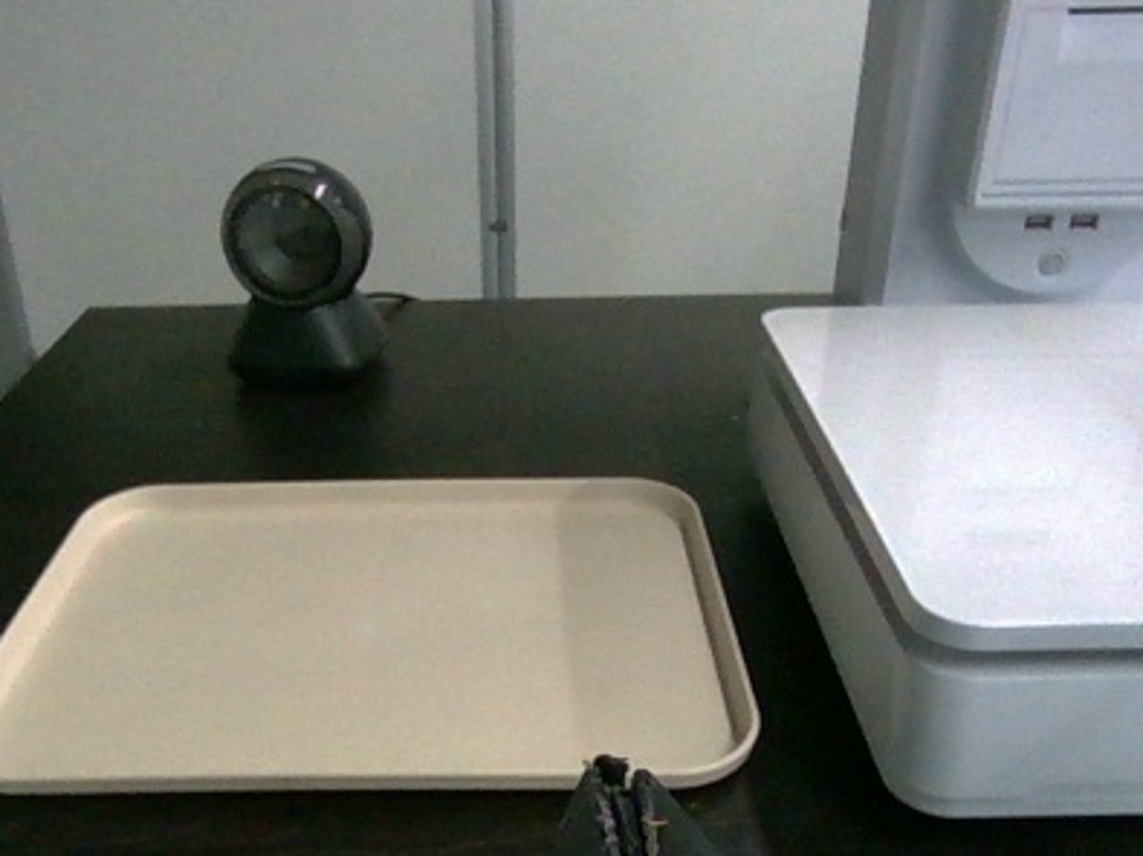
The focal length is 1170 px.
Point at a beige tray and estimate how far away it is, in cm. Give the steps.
Pixel: (273, 634)
Edge pixels: (0, 638), (729, 633)
Size in pixels = sqrt((729 - 0)^2 + (638 - 633)^2) = 729 px
True size ≈ 30.0 cm
Distance from the camera = focal length * true size / size in pixels = 1170 * 30.0 / 729 = 48.1 cm
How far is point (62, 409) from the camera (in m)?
0.71
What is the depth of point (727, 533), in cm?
56.3
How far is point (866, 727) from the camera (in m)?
0.40
